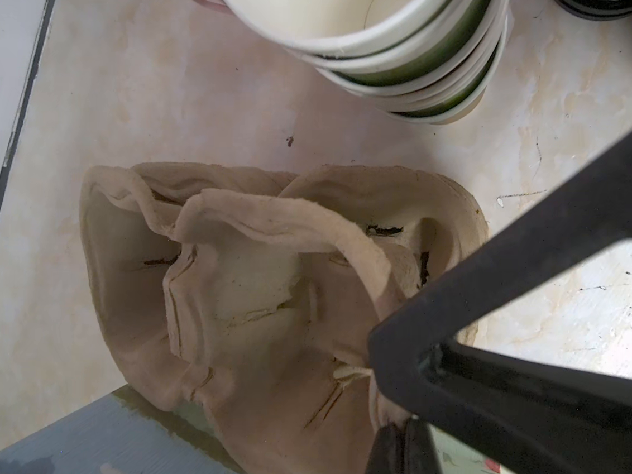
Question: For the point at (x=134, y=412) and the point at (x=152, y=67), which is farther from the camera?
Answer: the point at (x=152, y=67)

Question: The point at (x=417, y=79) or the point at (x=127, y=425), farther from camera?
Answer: the point at (x=127, y=425)

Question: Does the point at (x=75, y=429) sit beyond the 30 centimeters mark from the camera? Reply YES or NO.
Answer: NO

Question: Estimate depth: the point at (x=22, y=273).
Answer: about 48.5 centimeters

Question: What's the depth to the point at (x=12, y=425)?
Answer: about 51.4 centimeters

